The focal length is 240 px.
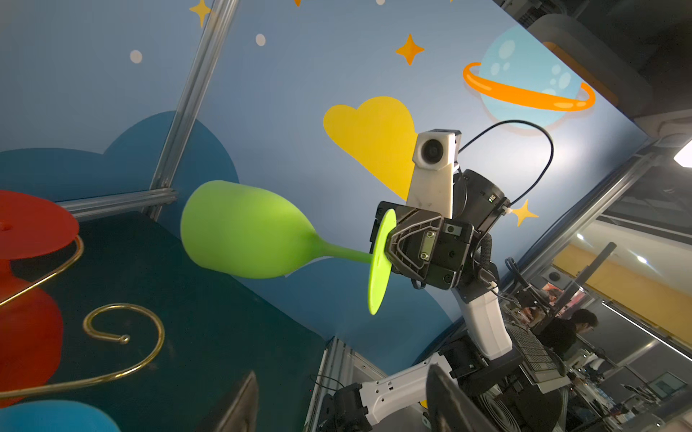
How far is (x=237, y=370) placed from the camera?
0.559m

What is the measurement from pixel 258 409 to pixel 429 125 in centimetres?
74.4

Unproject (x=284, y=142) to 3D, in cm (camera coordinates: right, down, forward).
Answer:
(-15.8, -25.6, 68.4)

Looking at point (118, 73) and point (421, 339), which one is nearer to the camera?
point (118, 73)

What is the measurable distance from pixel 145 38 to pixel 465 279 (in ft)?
2.416

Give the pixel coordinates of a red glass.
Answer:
(33,224)

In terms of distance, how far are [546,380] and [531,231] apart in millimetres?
390

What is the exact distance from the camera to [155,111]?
614mm

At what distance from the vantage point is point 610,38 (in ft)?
6.297

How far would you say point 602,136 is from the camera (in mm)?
587

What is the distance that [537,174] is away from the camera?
2.056 ft

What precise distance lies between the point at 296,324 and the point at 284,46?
2.399 ft

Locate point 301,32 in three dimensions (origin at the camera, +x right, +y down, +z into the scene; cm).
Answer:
(-9.8, -48.1, 60.1)

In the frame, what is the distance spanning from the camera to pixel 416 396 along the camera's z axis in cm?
50.5

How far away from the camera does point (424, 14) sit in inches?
22.12

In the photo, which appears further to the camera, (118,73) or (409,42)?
(409,42)

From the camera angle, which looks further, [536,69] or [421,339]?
[421,339]

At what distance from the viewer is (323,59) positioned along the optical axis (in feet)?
2.009
